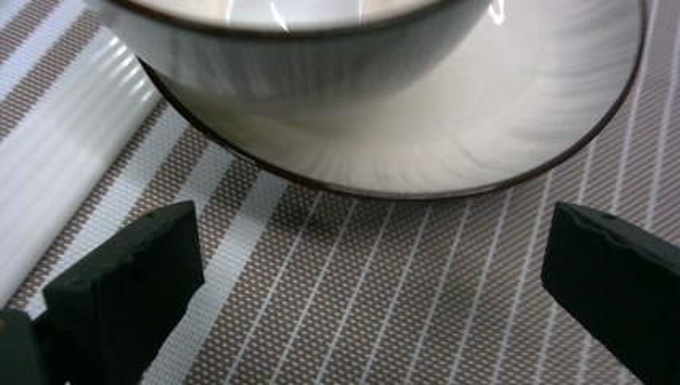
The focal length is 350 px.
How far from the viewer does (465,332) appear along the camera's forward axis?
0.11 meters

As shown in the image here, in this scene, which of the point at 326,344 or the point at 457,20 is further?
the point at 326,344

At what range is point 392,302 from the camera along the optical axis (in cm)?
11.5

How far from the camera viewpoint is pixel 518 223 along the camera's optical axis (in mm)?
126

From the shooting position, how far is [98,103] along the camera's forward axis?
0.13 m

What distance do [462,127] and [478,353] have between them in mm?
77

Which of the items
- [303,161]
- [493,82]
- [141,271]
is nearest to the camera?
[141,271]

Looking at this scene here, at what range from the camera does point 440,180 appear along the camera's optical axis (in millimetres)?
107

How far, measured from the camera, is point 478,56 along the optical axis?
13.9 cm

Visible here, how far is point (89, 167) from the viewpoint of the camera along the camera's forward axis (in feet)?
0.40

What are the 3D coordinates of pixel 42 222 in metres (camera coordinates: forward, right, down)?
(0.116, -0.099, 0.010)

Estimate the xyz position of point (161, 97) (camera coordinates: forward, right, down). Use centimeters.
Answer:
(13.4, -6.9, -3.7)

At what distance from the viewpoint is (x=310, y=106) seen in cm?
8.3

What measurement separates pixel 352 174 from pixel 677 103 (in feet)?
0.48

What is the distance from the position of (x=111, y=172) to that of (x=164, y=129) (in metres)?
0.02

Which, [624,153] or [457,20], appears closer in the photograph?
[457,20]

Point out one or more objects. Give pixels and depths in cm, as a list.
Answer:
- plate (483,130): 12.6 cm
- bowl (307,48): 6.0 cm

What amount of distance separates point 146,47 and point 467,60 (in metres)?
0.12
